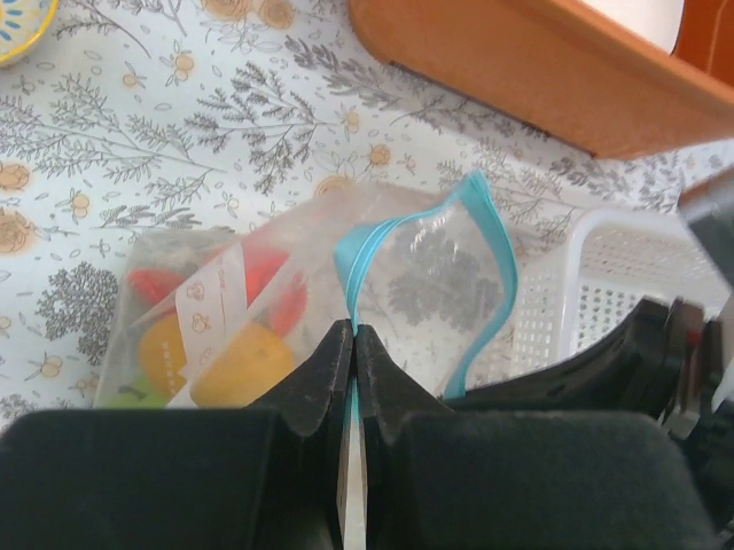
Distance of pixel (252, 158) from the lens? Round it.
Around 36 cm.
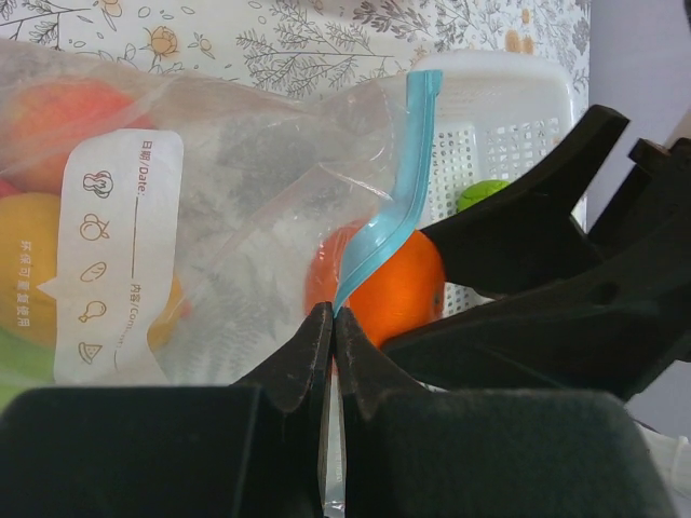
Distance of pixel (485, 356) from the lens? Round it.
Around 15 cm.
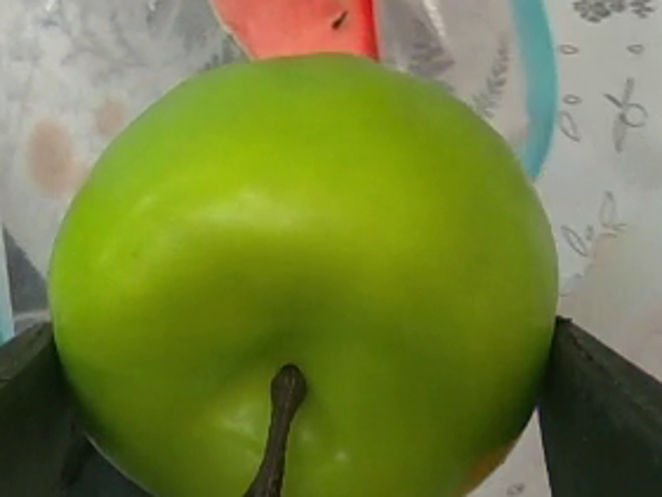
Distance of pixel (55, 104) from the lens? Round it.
Around 46 cm.
